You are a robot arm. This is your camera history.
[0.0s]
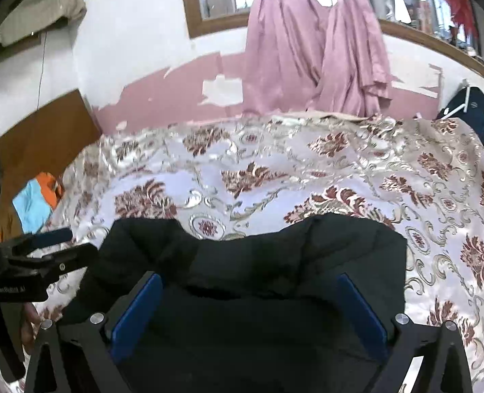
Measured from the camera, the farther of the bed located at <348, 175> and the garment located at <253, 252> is the bed.
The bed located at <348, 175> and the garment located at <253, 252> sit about 0.293 meters from each other.
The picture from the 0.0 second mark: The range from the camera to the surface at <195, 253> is 0.322 meters.
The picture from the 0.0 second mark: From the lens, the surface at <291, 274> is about 0.247 meters away.
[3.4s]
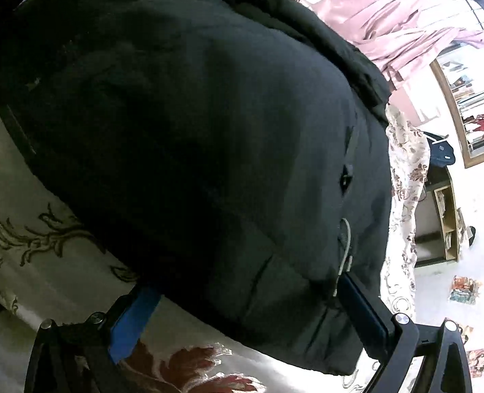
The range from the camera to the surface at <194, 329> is 0.105 meters.
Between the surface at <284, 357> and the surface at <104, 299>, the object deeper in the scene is the surface at <284, 357>.
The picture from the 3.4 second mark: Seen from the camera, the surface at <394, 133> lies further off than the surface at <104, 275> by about 0.833 meters.
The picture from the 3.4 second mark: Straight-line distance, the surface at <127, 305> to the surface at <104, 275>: 0.030 meters.
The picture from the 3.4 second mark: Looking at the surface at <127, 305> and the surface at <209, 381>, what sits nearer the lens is the surface at <127, 305>.
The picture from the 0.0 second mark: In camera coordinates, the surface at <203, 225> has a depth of 0.426 meters.
